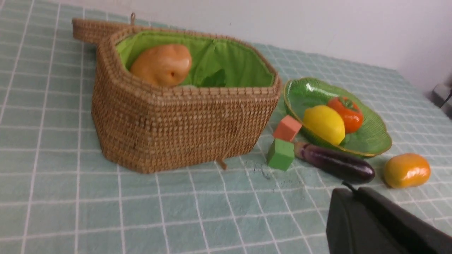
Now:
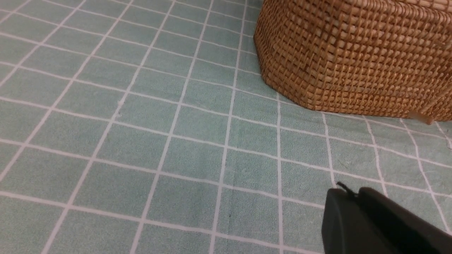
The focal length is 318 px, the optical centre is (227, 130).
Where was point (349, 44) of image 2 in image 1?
[160, 129]
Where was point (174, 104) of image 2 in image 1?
[24, 205]
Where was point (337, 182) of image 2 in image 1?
[167, 233]
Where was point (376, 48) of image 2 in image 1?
[180, 127]
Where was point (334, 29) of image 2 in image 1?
[147, 121]
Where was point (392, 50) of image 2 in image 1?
[191, 125]
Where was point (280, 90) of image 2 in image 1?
[119, 162]
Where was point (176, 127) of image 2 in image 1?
[28, 228]
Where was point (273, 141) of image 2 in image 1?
[117, 213]
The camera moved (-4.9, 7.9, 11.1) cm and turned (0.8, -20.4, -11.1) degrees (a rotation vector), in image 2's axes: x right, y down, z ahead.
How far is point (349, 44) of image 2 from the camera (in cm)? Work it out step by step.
Match in image 1: (160, 129)
Lens distortion: small
Corrected for the turn = (160, 129) rotated by (-0.8, 20.4, 11.1) degrees = (275, 132)
Shift in y = 132 - 44 = 88 px
Pixels from centre = 132 - 130 = 2 px
Depth = (focal length * move down - pixels from centre * move ahead) / shift = (318 * 7.9 - 2 * 11.1) / 88 = (2512.2 - 22.2) / 88 = 2490 / 88 = 28.3 cm
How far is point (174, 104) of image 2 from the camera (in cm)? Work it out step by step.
Match in image 1: (24, 205)
Lens distortion: small
Corrected for the turn = (24, 205) rotated by (-0.8, 20.4, 11.1) degrees = (149, 174)
Shift in y = 174 - 104 = 70 px
Pixels from centre = 174 - 130 = 44 px
Depth = (focal length * move down - pixels from centre * move ahead) / shift = (318 * 7.9 - 44 * 11.1) / 70 = (2512.2 - 488.4) / 70 = 2023.8 / 70 = 28.9 cm
